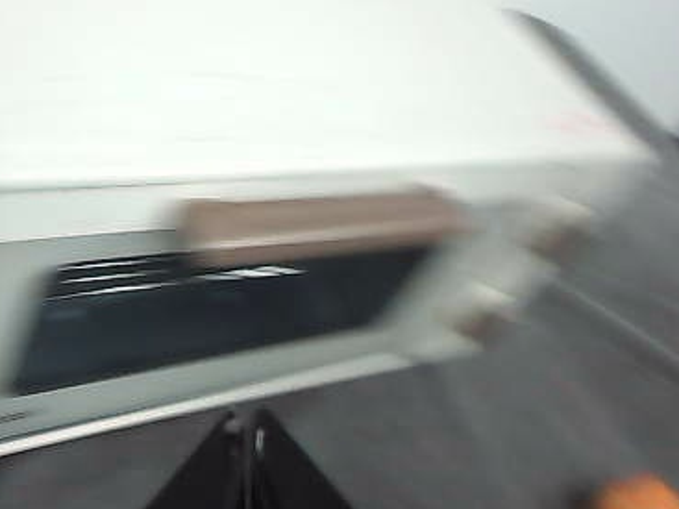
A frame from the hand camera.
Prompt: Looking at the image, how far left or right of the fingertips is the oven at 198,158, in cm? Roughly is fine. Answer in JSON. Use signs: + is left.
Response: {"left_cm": 2}

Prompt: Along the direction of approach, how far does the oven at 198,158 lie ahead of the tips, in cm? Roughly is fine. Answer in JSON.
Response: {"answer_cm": 19}

